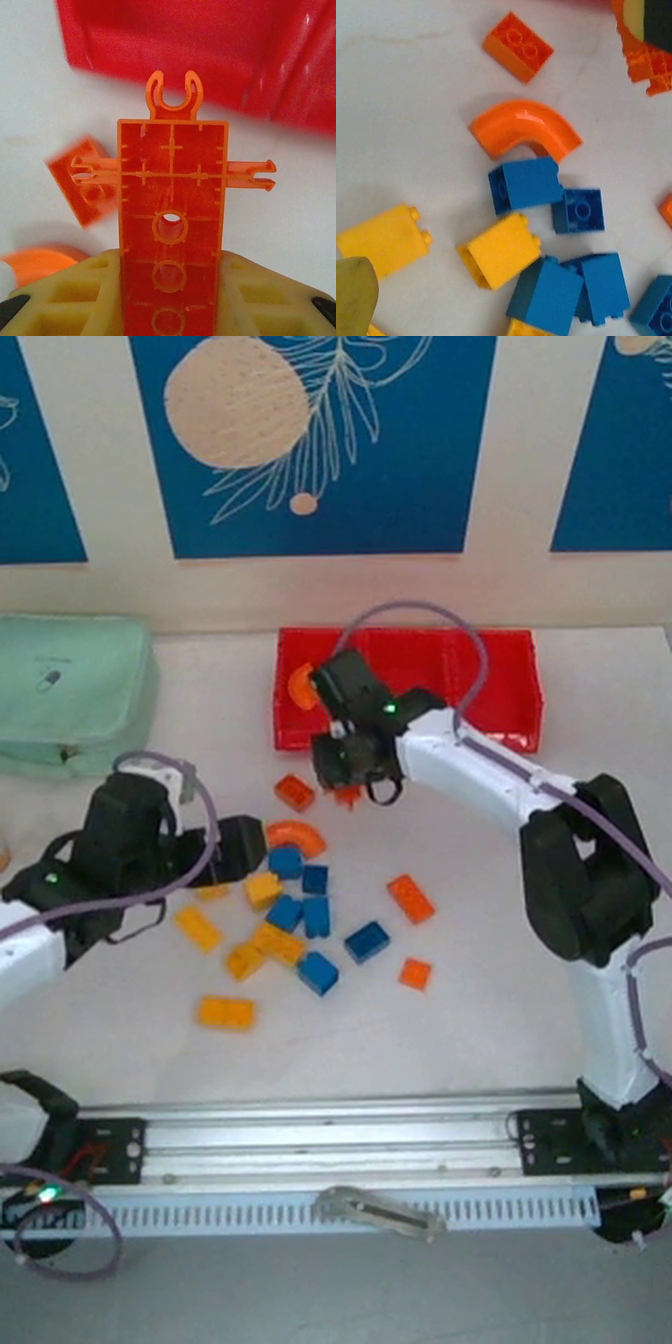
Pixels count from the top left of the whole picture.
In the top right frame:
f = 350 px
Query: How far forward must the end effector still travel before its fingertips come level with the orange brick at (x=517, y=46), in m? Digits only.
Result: 0.211
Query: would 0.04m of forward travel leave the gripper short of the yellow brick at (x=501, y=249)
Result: yes
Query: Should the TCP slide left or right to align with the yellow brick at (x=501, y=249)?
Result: left
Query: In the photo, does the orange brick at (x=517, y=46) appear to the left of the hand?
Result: yes
